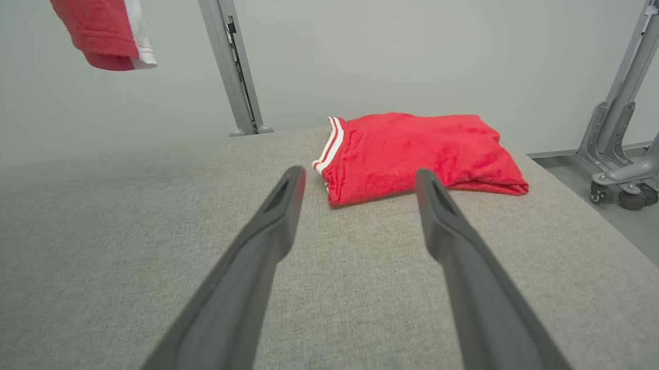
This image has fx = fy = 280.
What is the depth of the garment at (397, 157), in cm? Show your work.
Physical size ~ 21.5 cm
Edge pixels: (312, 162), (506, 151)
Size in pixels = sqrt((506 - 312)**2 + (162 - 151)**2) = 194 px
Depth = focal length * physical size / size in pixels = 280 * 21.5 / 194 = 31.0 cm
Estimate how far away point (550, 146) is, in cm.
87.3
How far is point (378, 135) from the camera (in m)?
0.337
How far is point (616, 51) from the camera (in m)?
0.728
